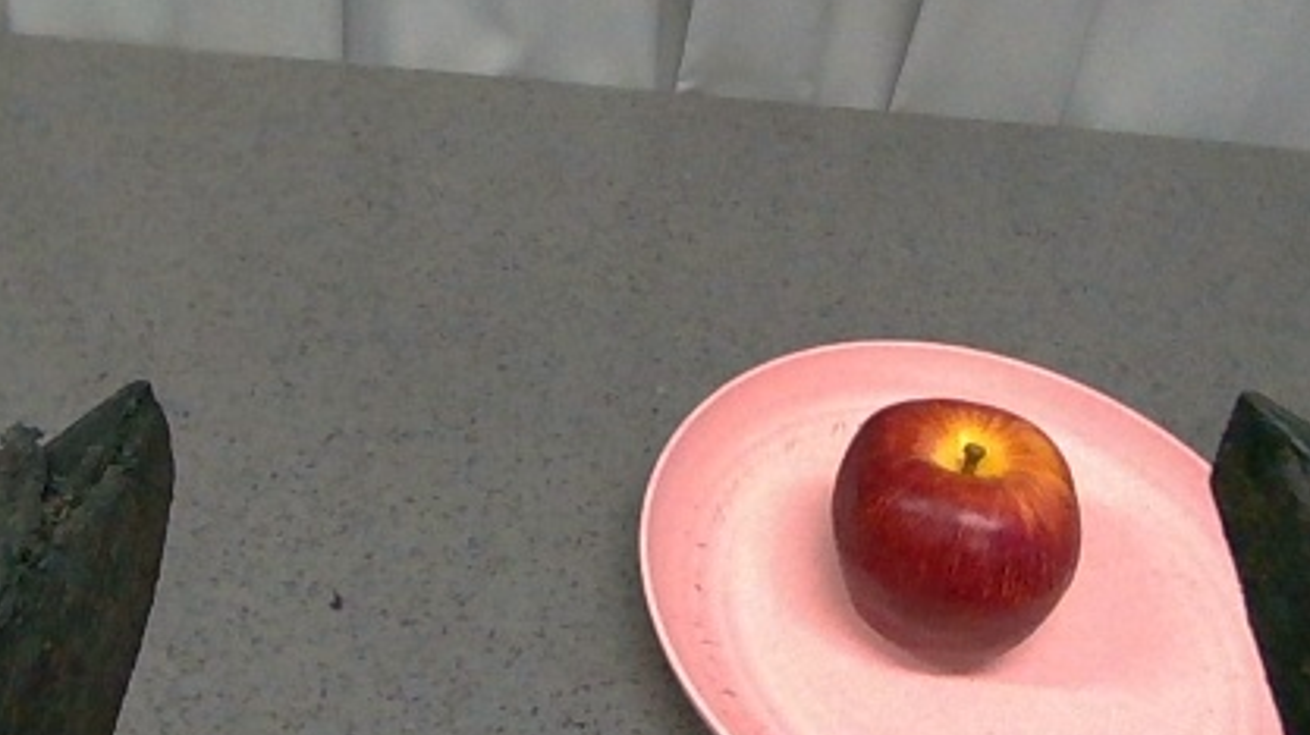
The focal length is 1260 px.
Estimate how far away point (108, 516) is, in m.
0.09
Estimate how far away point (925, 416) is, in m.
0.41
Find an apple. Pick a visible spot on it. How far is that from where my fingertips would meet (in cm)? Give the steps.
Where the fingertips would meet: at (693, 430), depth ≈ 10.2 cm
Apple: at (956, 497), depth ≈ 38.3 cm
Forward = object depth - fingertip depth = 38.3 - 10.2 = 28.1 cm
Right of the fingertips ≈ 10.9 cm
Down from the fingertips ≈ 7.2 cm
Distance = √(forward² + right² + down²) = √(28.1² + 10.9² + 7.2²) = 31.0 cm
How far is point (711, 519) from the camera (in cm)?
45.1
